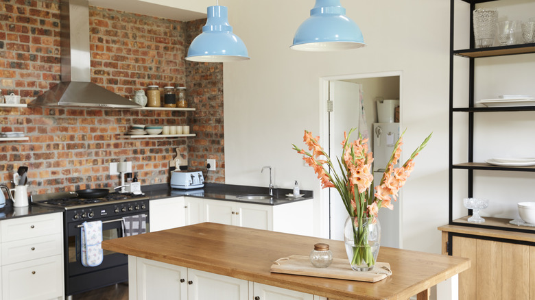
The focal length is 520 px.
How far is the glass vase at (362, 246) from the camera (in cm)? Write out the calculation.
Edge pixels: (367, 218), (367, 271)
True span ≈ 23.3 cm
Span in pixels = 271 - 218 = 53 px
Distance from the camera = focal length · true span / span in pixels = 520 · 23.3 / 53 = 228.6 cm
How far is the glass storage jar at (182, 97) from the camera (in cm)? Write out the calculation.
Edge pixels: (181, 86), (181, 107)
True span ≈ 24.6 cm
Span in pixels = 107 - 86 = 21 px
Distance from the camera = focal length · true span / span in pixels = 520 · 24.6 / 21 = 609.1 cm
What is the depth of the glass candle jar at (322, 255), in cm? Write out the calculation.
Edge pixels: (321, 242), (321, 268)
True span ≈ 11.8 cm
Span in pixels = 268 - 242 = 26 px
Distance from the camera = focal length · true span / span in pixels = 520 · 11.8 / 26 = 236.0 cm
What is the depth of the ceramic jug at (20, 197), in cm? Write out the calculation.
Edge pixels: (19, 185), (19, 207)
True span ≈ 19.4 cm
Span in pixels = 207 - 185 = 22 px
Distance from the camera = focal length · true span / span in pixels = 520 · 19.4 / 22 = 458.5 cm
